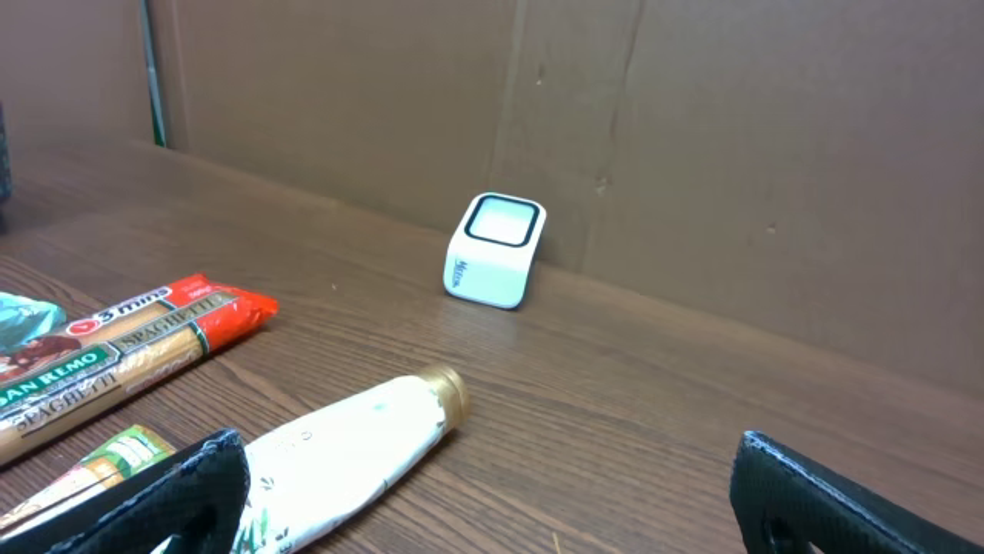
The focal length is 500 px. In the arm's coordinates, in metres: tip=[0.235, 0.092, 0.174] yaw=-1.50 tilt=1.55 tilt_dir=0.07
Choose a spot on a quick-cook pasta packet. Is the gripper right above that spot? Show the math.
Quick-cook pasta packet: at (94, 362)
Where the gripper would land: below the image
Offset right in the image ~ -0.242 m
Offset up in the image ~ 0.196 m
Image right, in the arm's axes = (cos(yaw), sin(yaw)) = (cos(-1.50), sin(-1.50)) = (0.071, -0.997)
Image up, in the arm's axes = (-sin(yaw), cos(yaw)) = (0.997, 0.071)
Move = offset right * image right + offset up * image up = -0.242 * (0.071, -0.997) + 0.196 * (0.997, 0.071) = (0.178, 0.255) m
Target = tip + move = (0.235, 0.092) + (0.178, 0.255) = (0.413, 0.347) m
Length of the move = sqrt(0.178**2 + 0.255**2) = 0.311 m
Lined up (within 0.02 m)? 0.311 >= 0.02, so no
